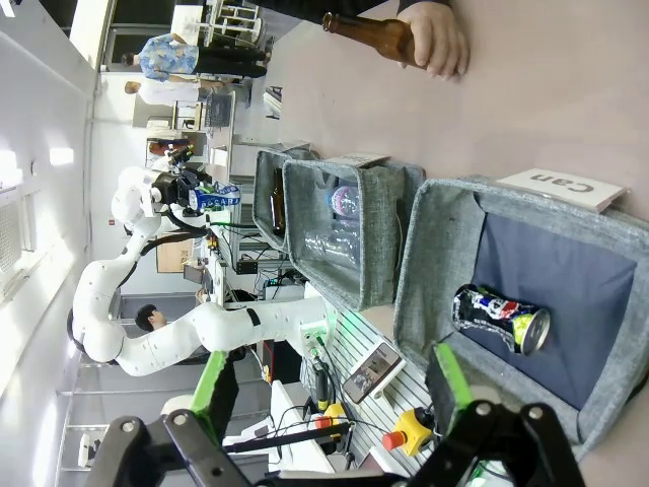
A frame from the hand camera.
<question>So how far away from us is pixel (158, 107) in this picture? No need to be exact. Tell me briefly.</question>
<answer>I'd say 5.2 m.</answer>
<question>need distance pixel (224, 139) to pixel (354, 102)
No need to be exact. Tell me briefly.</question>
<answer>Around 1.7 m, point to point.</answer>
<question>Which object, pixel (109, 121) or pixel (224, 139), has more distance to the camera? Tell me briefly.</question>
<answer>Pixel (109, 121) is deeper.</answer>
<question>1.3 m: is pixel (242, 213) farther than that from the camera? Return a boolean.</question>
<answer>true</answer>
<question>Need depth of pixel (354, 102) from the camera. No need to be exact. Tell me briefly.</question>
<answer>0.7 m or so.</answer>
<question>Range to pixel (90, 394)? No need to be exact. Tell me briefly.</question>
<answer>Estimated at 3.4 m.</answer>
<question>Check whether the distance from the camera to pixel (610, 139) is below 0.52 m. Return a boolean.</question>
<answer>true</answer>
